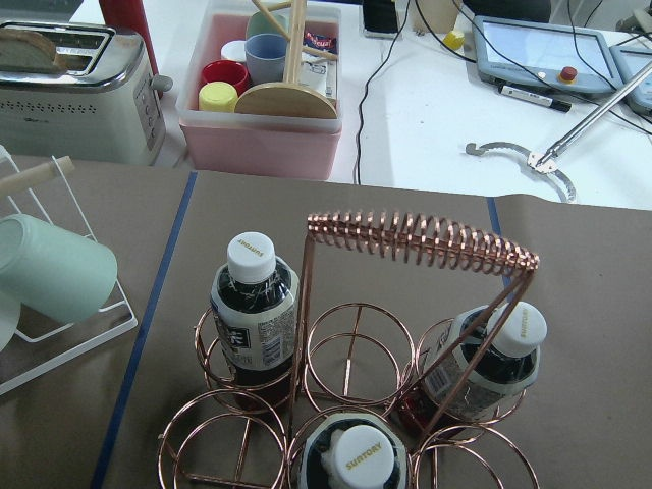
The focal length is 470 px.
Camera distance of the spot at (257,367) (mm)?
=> 359 millimetres
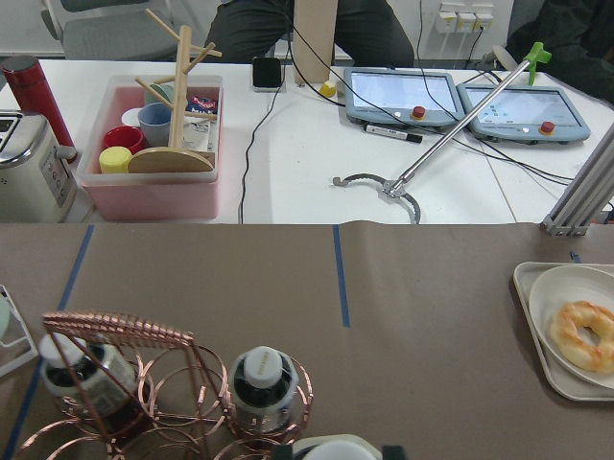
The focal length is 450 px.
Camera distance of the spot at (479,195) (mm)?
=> 958 millimetres
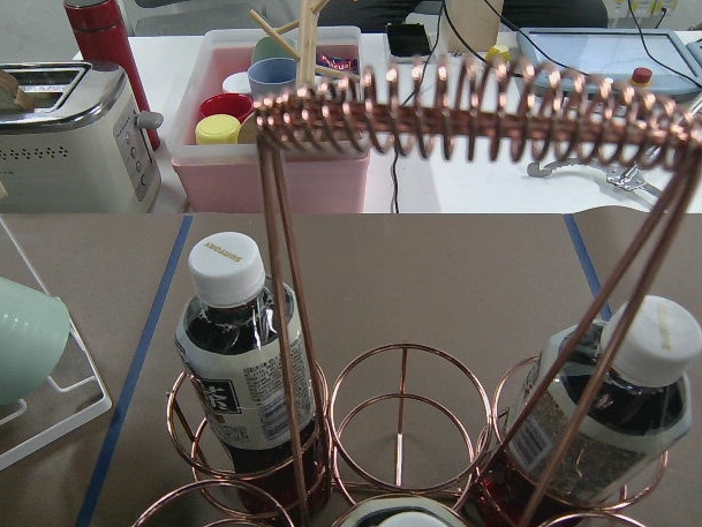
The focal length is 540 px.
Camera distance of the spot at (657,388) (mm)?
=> 207 millimetres
